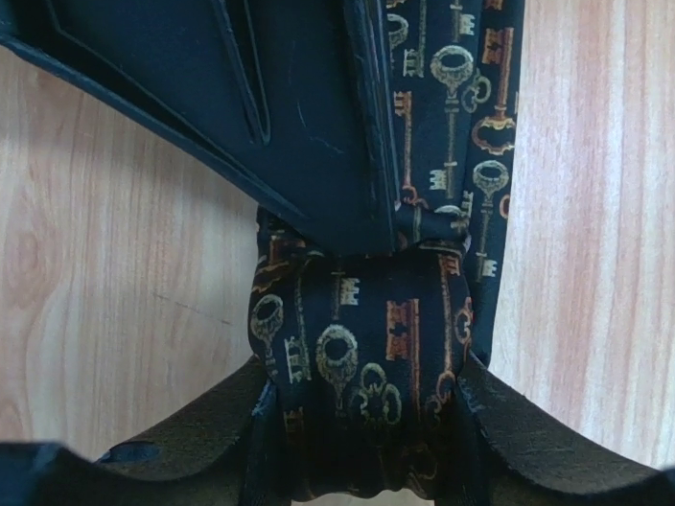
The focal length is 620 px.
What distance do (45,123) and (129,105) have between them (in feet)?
0.201

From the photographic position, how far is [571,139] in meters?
0.156

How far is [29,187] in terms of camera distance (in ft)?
0.516

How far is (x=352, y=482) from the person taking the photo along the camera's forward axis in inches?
4.50

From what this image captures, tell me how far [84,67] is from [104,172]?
55 millimetres

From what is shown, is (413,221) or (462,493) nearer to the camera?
(462,493)

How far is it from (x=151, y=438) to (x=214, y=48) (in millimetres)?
62

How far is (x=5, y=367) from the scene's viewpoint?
157 millimetres

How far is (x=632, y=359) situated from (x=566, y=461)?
0.099m

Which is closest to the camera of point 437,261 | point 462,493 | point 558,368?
point 462,493

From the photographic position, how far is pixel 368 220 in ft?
0.378

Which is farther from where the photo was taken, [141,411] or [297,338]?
[141,411]

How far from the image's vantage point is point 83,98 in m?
0.157

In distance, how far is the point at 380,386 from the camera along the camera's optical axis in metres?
0.109

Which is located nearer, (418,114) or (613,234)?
(418,114)

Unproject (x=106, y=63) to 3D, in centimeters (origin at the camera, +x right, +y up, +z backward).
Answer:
(-3.9, 3.2, -10.7)

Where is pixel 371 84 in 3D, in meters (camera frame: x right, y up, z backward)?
(0.006, 0.028, -0.102)

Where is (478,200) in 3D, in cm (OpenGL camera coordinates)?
(3.0, 1.1, -13.2)

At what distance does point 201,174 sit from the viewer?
15.7cm

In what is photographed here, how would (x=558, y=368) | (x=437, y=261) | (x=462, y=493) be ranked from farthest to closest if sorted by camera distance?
(x=558, y=368)
(x=437, y=261)
(x=462, y=493)

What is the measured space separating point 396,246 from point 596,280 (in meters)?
0.067

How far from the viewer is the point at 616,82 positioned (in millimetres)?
156

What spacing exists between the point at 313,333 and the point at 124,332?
6.8 cm
